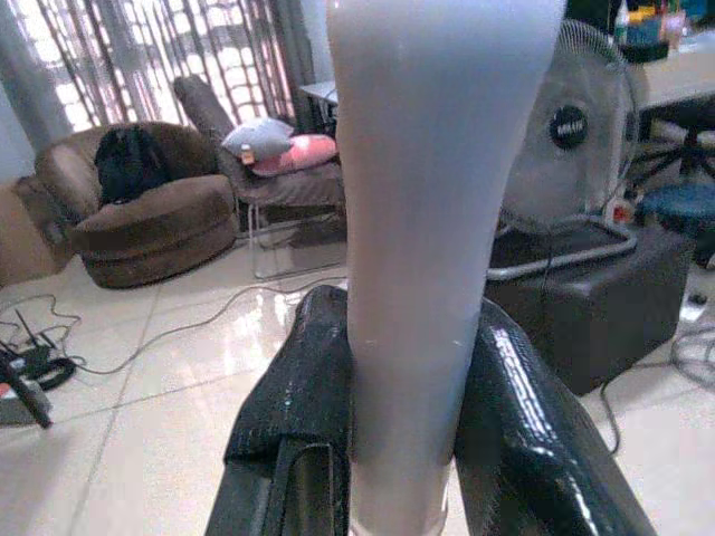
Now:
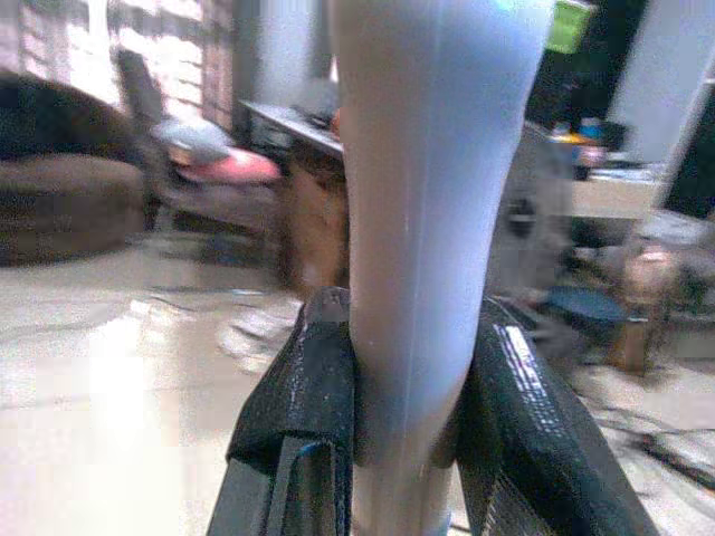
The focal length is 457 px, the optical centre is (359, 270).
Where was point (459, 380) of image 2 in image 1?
on the gripper
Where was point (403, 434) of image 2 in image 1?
moved
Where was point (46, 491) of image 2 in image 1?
[199, 453]
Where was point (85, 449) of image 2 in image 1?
[221, 418]
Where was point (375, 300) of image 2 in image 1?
moved
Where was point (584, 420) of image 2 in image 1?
on the gripper
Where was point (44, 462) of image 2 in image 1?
[194, 432]
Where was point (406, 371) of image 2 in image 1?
moved
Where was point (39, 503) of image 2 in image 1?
[196, 462]
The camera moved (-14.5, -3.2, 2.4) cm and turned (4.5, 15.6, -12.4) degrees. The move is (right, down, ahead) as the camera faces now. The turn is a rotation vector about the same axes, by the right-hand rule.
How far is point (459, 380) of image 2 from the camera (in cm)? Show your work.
Match in image 1: it moves with the camera, so can't triangulate
Estimated depth: about 6.9 cm
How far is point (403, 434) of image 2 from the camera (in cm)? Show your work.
Match in image 1: it moved, so can't triangulate
Estimated depth: about 7.3 cm
